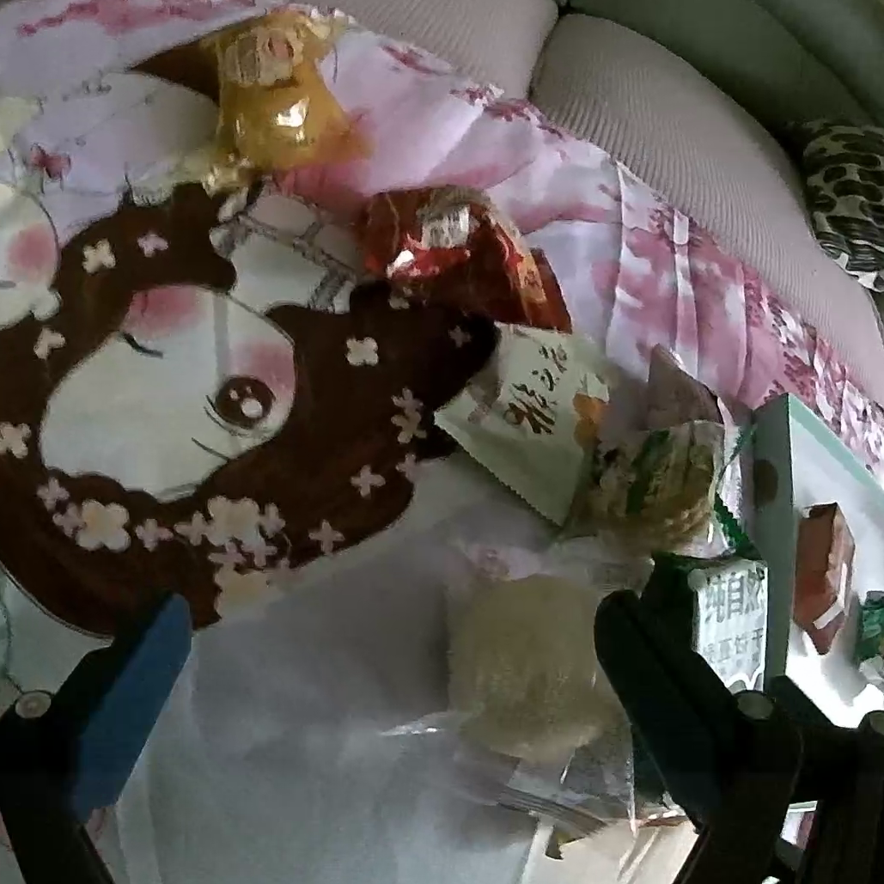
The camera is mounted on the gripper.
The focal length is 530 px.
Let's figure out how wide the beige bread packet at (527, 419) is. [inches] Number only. 2.0
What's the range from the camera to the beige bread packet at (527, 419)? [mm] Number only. 185
